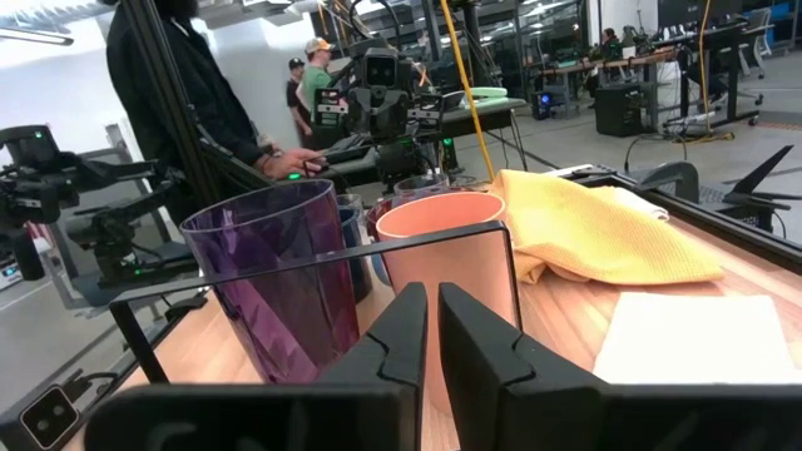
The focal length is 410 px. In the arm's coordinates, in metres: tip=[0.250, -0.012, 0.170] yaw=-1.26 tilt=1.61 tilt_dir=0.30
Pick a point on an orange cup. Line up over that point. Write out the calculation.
Orange cup: pixel (466, 262)
Going straight down, the gripper lands: below the picture
Error right in the picture: about 0.018 m
Error up in the picture: about 0.080 m
Picture right, in the arm's axes = (cos(yaw), sin(yaw)) = (cos(-1.26), sin(-1.26)) = (0.306, -0.952)
Picture up, in the arm's axes = (-sin(yaw), cos(yaw)) = (0.952, 0.306)
Move = error right * picture right + error up * picture up = 0.018 * (0.306, -0.952) + 0.080 * (0.952, 0.306) = (0.082, 0.007) m
Goal = tip + move = (0.250, -0.012) + (0.082, 0.007) = (0.332, -0.005) m
Length of the move = sqrt(0.082^2 + 0.007^2) = 0.082 m
Lined up before the move (within 0.02 m)? 0.082 >= 0.02, so no
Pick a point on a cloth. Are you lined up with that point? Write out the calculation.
Cloth: pixel (580, 236)
Going straight down, the gripper lands: below the picture
Error right in the picture: about 0.193 m
Error up in the picture: about 0.373 m
Picture right, in the arm's axes = (cos(yaw), sin(yaw)) = (cos(-1.26), sin(-1.26)) = (0.306, -0.952)
Picture up, in the arm's axes = (-sin(yaw), cos(yaw)) = (0.952, 0.306)
Move = error right * picture right + error up * picture up = 0.193 * (0.306, -0.952) + 0.373 * (0.952, 0.306) = (0.414, -0.070) m
Goal = tip + move = (0.250, -0.012) + (0.414, -0.070) = (0.664, -0.082) m
Length of the move = sqrt(0.414^2 + (-0.070)^2) = 0.420 m
Lined up (within 0.02 m)? 0.420 >= 0.02, so no
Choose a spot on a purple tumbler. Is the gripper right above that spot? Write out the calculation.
Purple tumbler: pixel (291, 308)
Going straight down, the gripper lands: below the picture
Error right in the picture: about -0.071 m
Error up in the picture: about 0.084 m
Picture right, in the arm's axes = (cos(yaw), sin(yaw)) = (cos(-1.26), sin(-1.26)) = (0.306, -0.952)
Picture up, in the arm's axes = (-sin(yaw), cos(yaw)) = (0.952, 0.306)
Move = error right * picture right + error up * picture up = -0.071 * (0.306, -0.952) + 0.084 * (0.952, 0.306) = (0.058, 0.093) m
Goal = tip + move = (0.250, -0.012) + (0.058, 0.093) = (0.308, 0.081) m
Length of the move = sqrt(0.058^2 + 0.093^2) = 0.110 m
Lined up (within 0.02 m)? 0.110 >= 0.02, so no
